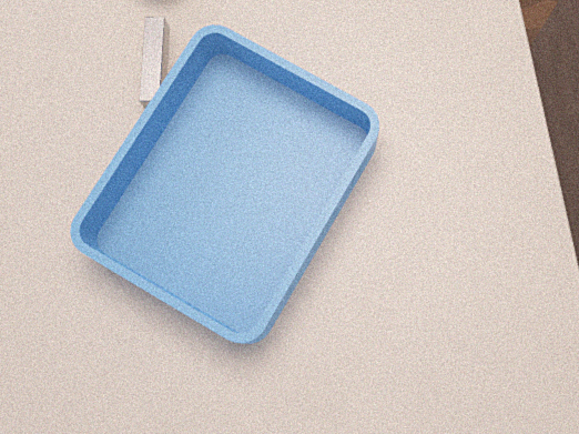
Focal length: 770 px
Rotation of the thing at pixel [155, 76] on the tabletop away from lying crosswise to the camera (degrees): 89 deg
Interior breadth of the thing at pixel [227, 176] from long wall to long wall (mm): 178 mm
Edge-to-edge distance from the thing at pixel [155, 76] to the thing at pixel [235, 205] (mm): 6 mm
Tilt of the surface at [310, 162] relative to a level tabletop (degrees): 0 deg
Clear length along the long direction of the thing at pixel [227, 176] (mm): 225 mm
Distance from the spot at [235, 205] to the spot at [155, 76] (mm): 147 mm
